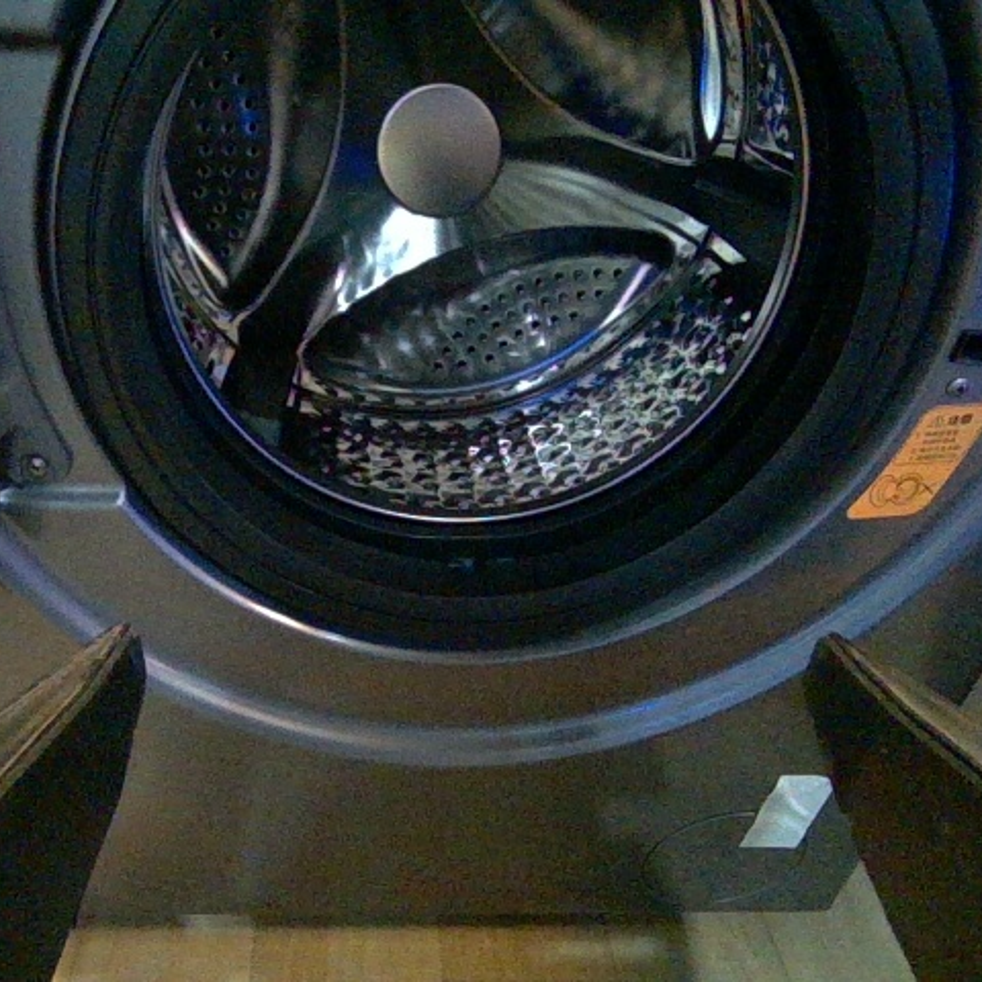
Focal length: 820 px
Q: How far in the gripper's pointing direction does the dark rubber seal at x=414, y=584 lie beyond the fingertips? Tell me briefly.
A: 29.3 centimeters from the fingertips.
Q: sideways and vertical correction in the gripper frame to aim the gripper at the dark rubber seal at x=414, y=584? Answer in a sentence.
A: You'd move 0.4 centimeters right and 19.6 centimeters down.
